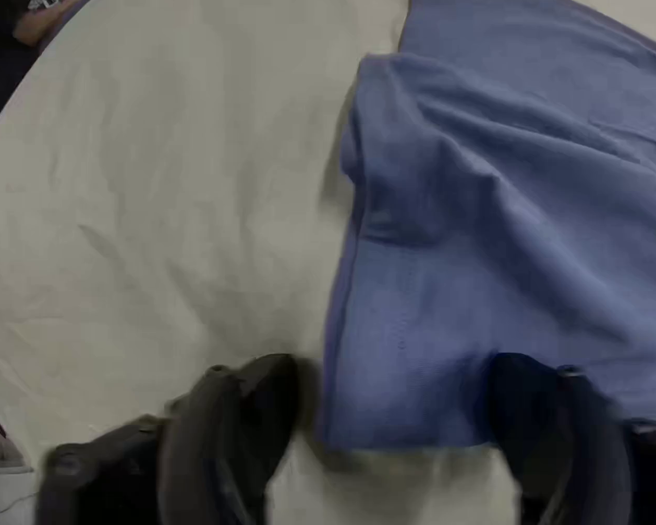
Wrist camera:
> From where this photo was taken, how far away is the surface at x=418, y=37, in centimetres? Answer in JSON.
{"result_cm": 13.2}
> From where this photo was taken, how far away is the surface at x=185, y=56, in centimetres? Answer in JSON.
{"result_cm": 16.3}
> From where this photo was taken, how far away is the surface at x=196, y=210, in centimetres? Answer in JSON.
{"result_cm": 13.0}
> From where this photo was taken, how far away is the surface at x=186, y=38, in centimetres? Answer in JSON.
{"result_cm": 17.0}
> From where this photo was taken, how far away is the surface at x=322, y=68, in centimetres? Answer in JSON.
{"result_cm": 13.7}
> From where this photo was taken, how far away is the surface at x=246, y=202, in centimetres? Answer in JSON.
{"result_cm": 12.6}
